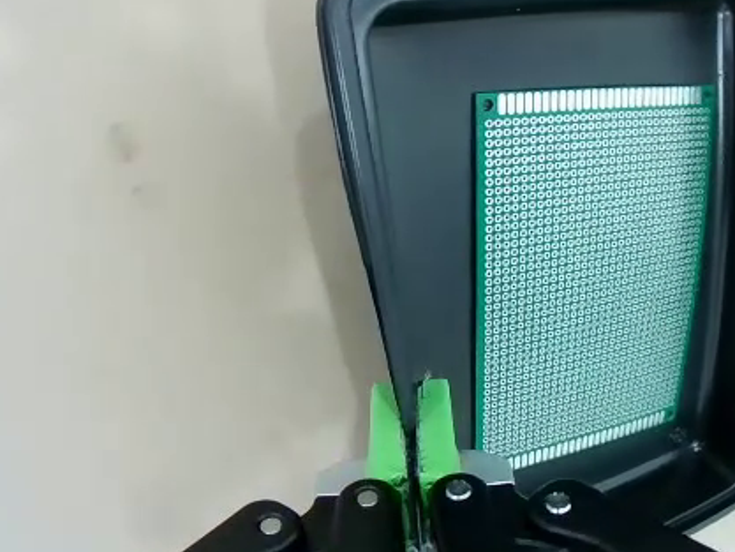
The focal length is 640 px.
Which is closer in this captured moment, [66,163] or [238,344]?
[66,163]

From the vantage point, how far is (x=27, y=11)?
12.3 cm

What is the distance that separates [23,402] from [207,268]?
6.6cm

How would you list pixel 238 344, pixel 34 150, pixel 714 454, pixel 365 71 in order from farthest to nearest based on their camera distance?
pixel 714 454, pixel 238 344, pixel 34 150, pixel 365 71

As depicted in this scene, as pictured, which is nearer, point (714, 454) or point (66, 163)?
point (66, 163)

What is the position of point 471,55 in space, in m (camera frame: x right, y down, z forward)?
(0.023, -0.050, 0.139)

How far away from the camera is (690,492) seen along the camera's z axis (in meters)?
0.193

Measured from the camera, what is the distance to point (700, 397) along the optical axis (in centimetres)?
19.7

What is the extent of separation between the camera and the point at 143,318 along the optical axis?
155mm

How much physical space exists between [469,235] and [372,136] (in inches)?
1.88

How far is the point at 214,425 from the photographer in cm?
17.1

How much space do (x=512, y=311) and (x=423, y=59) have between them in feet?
0.230

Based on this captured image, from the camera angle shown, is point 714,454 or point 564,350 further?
point 714,454

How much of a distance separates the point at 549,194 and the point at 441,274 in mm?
34

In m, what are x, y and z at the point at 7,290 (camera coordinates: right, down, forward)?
(-0.091, 0.005, 0.145)

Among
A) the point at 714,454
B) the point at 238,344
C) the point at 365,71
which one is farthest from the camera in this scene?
the point at 714,454

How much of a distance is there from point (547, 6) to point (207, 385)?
0.128 m

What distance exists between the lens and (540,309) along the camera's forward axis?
0.168 meters

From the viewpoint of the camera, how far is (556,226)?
0.160m

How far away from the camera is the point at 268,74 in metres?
0.141

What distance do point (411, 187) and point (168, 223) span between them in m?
0.059

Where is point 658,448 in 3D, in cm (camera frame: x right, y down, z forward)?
(9.9, 6.2, 20.0)

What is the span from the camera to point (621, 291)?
0.172 meters
